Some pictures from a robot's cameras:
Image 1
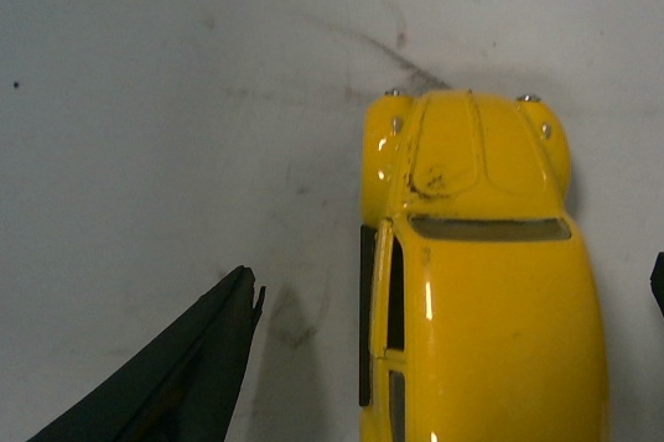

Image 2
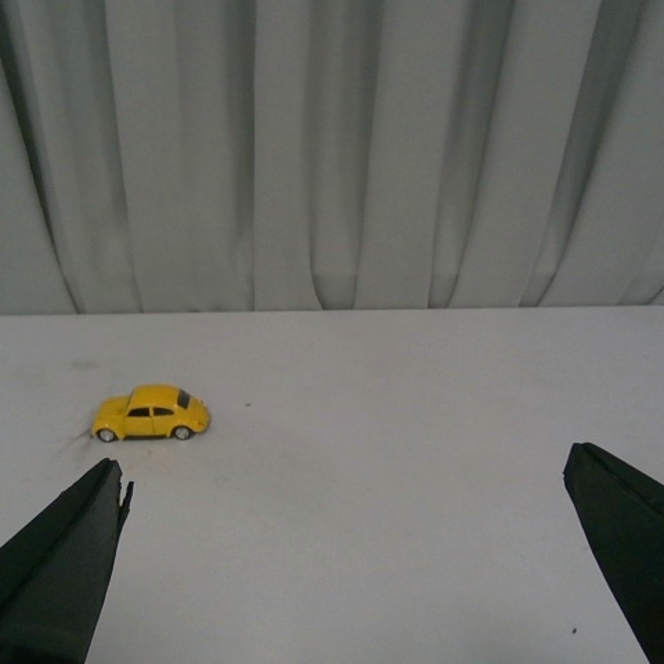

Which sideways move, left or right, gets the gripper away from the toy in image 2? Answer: Right.
